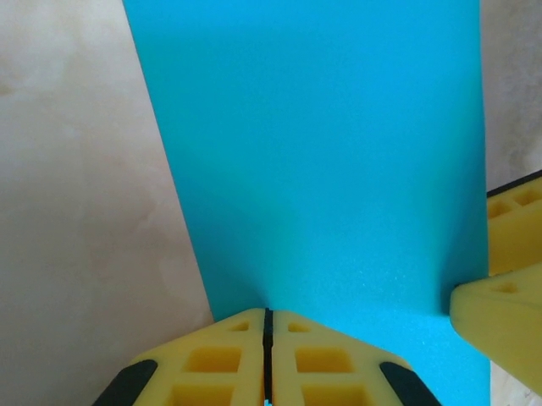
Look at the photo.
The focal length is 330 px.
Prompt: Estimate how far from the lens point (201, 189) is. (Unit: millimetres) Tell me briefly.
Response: Estimated at 81mm.

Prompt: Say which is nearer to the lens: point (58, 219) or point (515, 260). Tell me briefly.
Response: The nearer one is point (58, 219).

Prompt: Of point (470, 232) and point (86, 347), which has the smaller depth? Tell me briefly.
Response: Should be point (86, 347).

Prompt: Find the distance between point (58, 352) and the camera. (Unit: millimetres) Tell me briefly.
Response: 70mm, roughly.

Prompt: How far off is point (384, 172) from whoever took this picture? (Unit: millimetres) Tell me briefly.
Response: Somewhere near 111mm.

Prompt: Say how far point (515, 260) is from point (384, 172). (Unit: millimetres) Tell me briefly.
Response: About 59mm.

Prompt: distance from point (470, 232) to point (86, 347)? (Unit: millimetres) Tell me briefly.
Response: It's about 131mm.

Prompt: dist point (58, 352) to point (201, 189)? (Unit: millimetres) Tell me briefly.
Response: It comes to 46mm.

